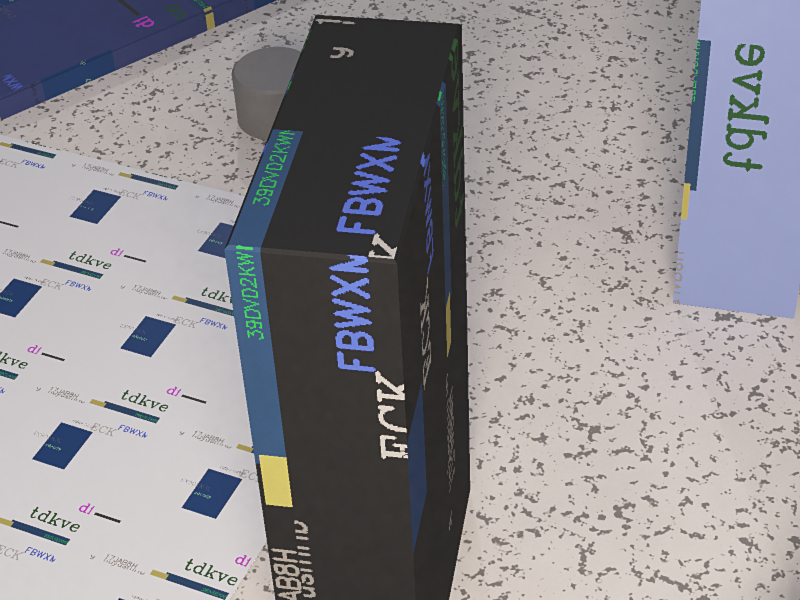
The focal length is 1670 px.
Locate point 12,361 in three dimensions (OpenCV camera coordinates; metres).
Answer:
(-0.136, 0.022, 0.587)

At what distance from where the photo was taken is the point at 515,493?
1.751 ft

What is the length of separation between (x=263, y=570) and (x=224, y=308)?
0.399 ft

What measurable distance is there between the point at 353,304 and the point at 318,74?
0.070 m

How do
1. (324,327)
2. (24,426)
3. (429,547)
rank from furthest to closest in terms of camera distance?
(24,426) > (429,547) > (324,327)

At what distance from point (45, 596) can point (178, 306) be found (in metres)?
0.133

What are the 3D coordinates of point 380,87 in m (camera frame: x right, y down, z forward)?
(-0.005, -0.051, 0.397)

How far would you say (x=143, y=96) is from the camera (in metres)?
0.706

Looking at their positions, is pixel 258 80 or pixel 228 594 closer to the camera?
pixel 228 594

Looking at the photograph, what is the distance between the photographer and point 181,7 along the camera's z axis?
29.00 inches

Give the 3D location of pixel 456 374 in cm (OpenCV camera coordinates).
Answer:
(1.6, 2.1, 47.1)

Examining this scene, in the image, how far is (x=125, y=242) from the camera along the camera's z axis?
2.078 feet

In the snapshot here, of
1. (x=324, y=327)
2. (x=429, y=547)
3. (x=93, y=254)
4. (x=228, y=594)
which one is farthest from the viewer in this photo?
(x=93, y=254)

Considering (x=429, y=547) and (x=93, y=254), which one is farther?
(x=93, y=254)

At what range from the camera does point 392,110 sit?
0.390 metres

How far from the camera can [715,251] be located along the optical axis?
576 millimetres

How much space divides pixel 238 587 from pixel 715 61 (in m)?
0.221

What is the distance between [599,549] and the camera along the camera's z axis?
20.29 inches

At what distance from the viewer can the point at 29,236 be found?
0.638 m

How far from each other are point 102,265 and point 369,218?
11.14 inches

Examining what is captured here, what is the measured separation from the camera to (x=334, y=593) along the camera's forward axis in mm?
431

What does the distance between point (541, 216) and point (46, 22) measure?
247mm

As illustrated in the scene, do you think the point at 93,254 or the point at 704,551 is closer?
the point at 704,551
